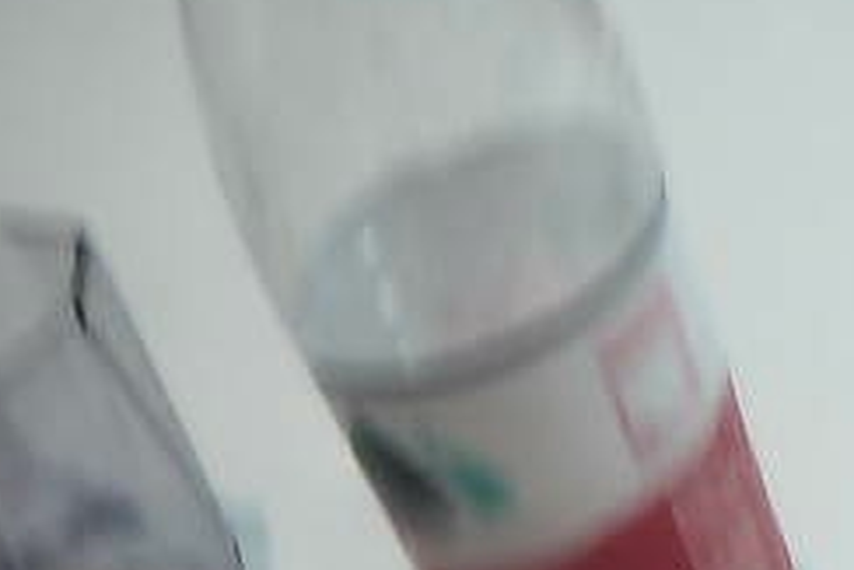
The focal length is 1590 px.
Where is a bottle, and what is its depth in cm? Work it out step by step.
Location: (495, 326)
Endpoints: (267, 290), (652, 141)
Span in the image = sqrt((652 - 267)**2 + (290 - 141)**2) = 413 px
Actual span ~ 6.2 cm
Depth = focal length * actual span / span in the image = 1590 * 6.2 / 413 = 23.9 cm
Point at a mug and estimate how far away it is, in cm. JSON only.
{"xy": [5, 505], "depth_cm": 32.0}
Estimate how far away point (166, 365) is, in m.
0.493
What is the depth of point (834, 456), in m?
0.377
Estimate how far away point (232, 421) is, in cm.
45.9
